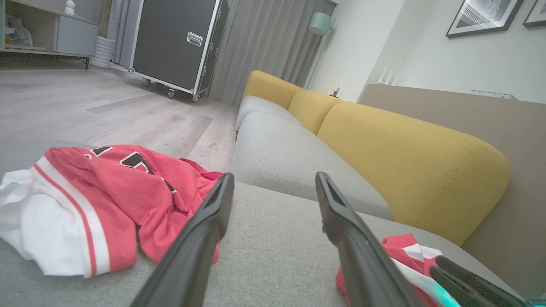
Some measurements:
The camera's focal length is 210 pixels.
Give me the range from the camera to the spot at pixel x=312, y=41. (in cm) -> 333.5
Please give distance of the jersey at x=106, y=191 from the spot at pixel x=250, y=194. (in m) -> 0.228
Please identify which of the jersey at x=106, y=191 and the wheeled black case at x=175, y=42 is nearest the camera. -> jersey
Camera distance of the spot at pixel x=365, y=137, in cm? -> 111.1
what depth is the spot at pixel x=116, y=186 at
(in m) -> 0.209
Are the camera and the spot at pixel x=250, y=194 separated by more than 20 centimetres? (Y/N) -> Y.
